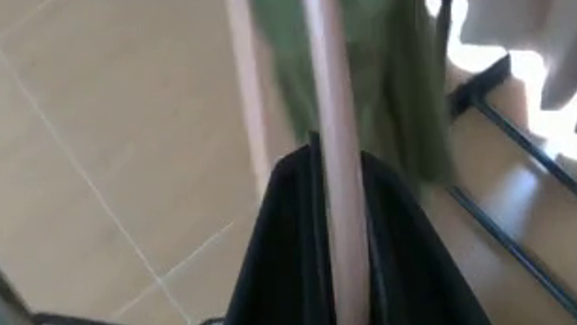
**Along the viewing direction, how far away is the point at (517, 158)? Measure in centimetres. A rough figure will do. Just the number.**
117

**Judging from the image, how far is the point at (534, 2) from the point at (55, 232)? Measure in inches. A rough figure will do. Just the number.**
41

